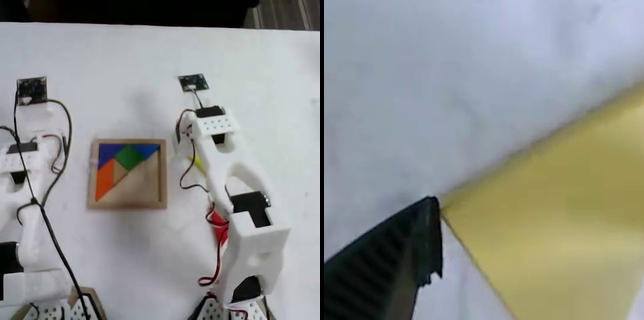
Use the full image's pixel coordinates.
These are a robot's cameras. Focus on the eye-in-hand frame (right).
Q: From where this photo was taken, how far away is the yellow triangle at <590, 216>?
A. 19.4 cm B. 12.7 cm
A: B. 12.7 cm
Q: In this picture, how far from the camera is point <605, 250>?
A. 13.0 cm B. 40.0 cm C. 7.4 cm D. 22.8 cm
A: A. 13.0 cm
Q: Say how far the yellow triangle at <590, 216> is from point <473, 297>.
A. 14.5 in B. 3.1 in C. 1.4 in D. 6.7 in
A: C. 1.4 in
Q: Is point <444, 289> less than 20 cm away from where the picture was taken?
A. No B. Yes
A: B. Yes
